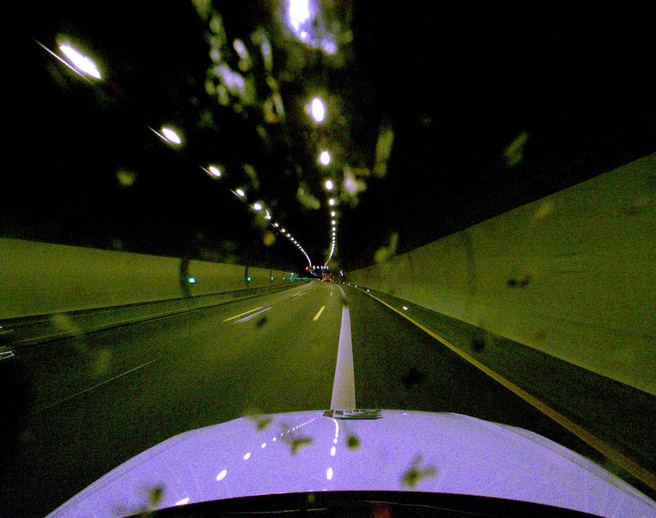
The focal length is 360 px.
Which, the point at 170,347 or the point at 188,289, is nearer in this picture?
the point at 170,347

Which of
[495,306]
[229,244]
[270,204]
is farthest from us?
[229,244]

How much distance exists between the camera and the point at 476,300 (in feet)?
35.4

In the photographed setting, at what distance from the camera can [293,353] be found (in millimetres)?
7131

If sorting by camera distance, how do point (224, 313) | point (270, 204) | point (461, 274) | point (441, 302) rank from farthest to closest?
point (270, 204) → point (224, 313) → point (441, 302) → point (461, 274)

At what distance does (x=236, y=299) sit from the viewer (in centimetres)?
2434

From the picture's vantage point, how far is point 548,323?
6697 mm

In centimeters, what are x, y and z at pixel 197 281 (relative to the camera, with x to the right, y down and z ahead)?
(-1131, 201, 3171)

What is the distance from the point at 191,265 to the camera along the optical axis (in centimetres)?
3041

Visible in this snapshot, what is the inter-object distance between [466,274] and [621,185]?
7272 mm

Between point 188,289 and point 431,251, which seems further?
point 188,289

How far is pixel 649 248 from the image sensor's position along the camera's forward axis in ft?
14.8

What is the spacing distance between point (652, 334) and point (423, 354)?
3527 mm

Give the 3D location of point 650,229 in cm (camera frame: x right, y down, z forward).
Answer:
(422, -38, 446)

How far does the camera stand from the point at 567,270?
628 cm

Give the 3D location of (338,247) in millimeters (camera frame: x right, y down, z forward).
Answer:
(1893, -1991, 65390)

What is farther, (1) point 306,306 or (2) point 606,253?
(1) point 306,306

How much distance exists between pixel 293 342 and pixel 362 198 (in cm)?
1485

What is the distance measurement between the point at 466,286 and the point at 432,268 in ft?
15.1

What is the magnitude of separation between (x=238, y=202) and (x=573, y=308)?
25.2 meters

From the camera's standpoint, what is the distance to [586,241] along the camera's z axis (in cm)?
569

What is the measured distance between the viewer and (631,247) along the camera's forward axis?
481 cm

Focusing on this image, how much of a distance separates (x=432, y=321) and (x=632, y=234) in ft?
24.1
